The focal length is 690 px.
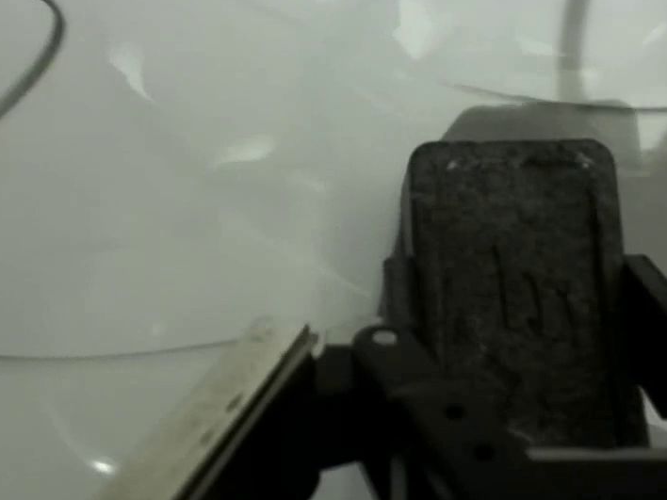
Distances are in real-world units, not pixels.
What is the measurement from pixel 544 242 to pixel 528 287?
0.01 meters

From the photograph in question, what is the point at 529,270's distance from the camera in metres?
0.17

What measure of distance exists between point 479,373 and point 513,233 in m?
0.04

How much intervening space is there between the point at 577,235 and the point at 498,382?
43 mm

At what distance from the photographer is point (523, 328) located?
0.17 m

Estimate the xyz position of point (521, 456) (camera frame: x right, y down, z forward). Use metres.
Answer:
(0.024, 0.026, 0.086)

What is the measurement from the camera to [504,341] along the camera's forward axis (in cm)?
16.6

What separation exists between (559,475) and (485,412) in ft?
0.04

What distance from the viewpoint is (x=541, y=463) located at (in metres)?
0.10

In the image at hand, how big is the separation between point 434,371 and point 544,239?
0.248ft

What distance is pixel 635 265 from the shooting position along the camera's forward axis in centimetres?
15.1

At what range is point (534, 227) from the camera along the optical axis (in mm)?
172

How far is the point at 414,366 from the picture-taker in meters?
0.11

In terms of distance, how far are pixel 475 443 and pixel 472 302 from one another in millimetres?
82

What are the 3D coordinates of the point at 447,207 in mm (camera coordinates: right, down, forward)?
(29, -11, 174)

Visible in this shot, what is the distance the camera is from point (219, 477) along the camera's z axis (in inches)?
3.61

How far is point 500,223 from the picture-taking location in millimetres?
173

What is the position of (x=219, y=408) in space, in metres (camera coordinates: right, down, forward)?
(-0.016, 0.023, 0.104)
